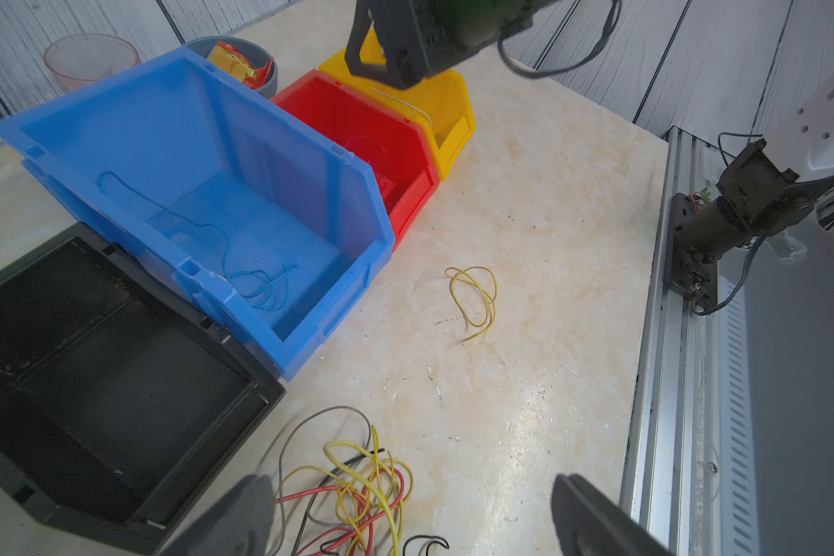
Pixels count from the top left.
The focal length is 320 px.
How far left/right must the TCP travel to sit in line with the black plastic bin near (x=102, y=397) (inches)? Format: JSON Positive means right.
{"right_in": -9}
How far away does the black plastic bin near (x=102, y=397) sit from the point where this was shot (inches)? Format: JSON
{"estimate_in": 10}
